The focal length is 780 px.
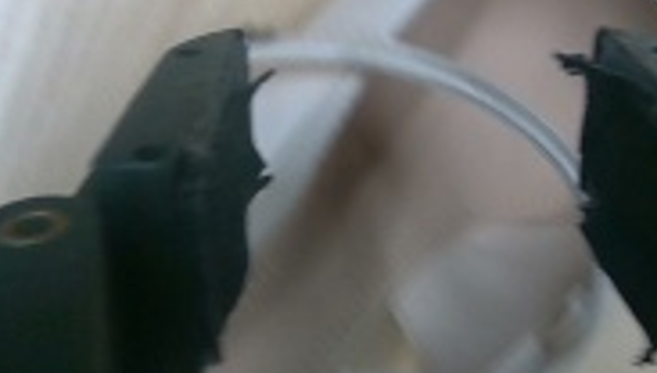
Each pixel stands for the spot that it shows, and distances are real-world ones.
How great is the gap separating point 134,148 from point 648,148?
5.9 cm

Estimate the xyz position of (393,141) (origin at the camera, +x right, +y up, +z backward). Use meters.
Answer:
(0.016, 0.011, -0.186)

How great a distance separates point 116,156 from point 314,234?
0.370 ft

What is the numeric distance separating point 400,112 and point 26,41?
0.089 m

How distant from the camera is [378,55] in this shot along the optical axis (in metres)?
0.166

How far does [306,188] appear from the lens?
187 millimetres

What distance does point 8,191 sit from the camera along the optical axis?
191mm

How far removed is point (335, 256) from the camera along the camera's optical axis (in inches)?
7.58

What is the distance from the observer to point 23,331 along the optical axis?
0.214 ft

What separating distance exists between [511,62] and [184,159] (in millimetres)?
120

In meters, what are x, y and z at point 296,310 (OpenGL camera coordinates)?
(-0.008, -0.030, -0.196)

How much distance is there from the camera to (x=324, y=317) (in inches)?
7.71

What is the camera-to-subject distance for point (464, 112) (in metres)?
0.184

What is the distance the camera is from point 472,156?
0.612ft

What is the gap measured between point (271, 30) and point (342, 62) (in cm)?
2.6

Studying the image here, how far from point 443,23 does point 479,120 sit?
0.081 ft

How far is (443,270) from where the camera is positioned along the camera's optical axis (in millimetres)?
185

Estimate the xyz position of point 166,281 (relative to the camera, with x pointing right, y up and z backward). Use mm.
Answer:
(-17, -10, -83)
